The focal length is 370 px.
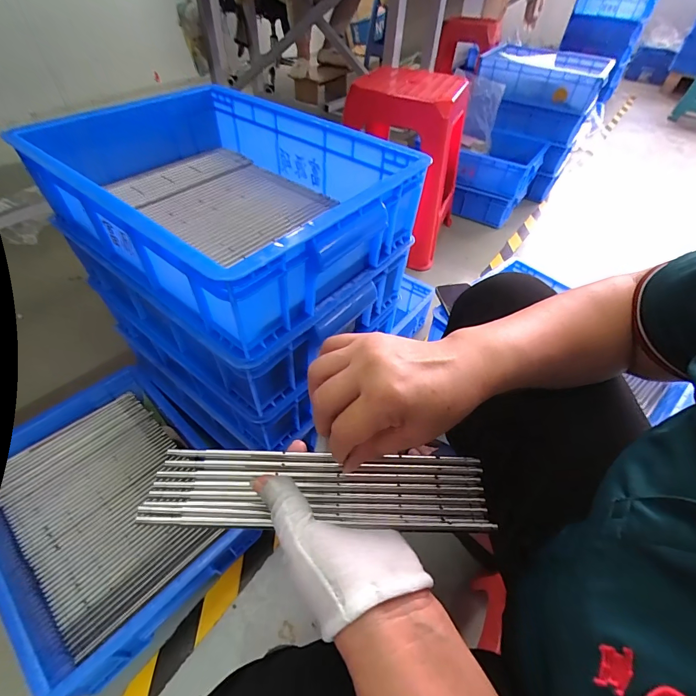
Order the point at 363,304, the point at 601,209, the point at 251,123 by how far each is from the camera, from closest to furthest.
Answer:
the point at 363,304
the point at 251,123
the point at 601,209

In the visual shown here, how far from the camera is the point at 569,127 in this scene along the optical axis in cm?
123.8

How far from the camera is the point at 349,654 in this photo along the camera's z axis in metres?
0.196

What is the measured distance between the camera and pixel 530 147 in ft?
4.294

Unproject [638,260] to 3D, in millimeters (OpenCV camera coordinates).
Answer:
(1515, -453, 1946)

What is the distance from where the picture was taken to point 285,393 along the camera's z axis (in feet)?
1.463

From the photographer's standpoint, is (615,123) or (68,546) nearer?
(68,546)

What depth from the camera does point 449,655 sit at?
7.69 inches

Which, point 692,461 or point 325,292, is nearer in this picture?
point 692,461

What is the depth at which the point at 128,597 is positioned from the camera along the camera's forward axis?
20.83 inches

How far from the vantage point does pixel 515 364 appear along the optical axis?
0.890 feet

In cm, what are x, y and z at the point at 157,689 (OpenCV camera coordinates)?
(-25.8, 46.3, 49.1)

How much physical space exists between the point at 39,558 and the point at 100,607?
128mm

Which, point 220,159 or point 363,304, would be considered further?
point 220,159

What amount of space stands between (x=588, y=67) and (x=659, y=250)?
3.625 ft

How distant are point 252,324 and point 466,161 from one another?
1175mm

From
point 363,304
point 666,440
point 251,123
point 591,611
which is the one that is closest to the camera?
point 591,611

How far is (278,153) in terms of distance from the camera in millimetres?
549

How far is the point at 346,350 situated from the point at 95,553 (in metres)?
0.576

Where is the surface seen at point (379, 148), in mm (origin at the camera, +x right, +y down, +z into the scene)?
(37, -238, 444)

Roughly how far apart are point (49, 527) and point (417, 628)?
0.642 meters

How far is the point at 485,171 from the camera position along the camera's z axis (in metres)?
1.217

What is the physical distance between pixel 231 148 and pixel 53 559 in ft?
2.276
